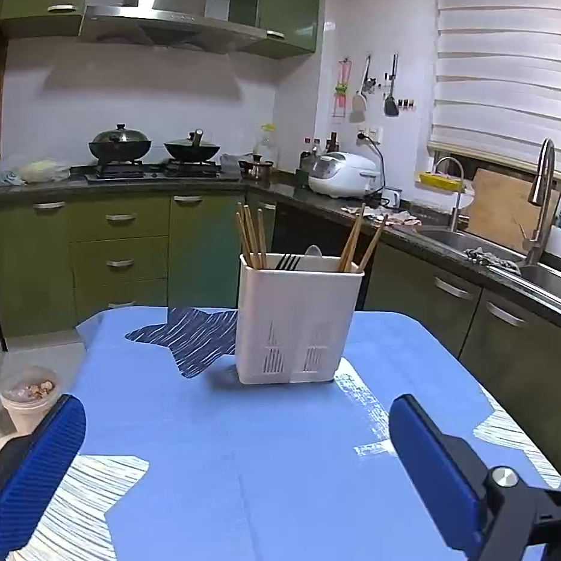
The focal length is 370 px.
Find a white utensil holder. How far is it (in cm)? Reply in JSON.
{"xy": [292, 315], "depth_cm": 42.9}
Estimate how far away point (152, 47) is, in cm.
177.6
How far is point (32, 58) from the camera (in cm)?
150.3
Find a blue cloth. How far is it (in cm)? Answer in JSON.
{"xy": [271, 538], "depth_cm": 26.5}
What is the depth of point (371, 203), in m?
1.578
